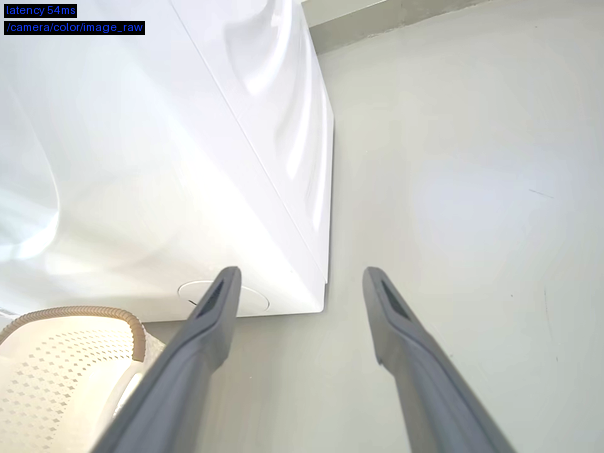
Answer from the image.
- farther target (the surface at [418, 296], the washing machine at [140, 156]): The surface at [418, 296]
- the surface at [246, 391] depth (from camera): 376 millimeters
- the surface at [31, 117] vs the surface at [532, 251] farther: The surface at [532, 251]
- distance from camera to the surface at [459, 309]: 346 millimeters
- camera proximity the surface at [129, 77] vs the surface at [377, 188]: The surface at [129, 77]
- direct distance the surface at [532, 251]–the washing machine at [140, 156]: 405 millimeters
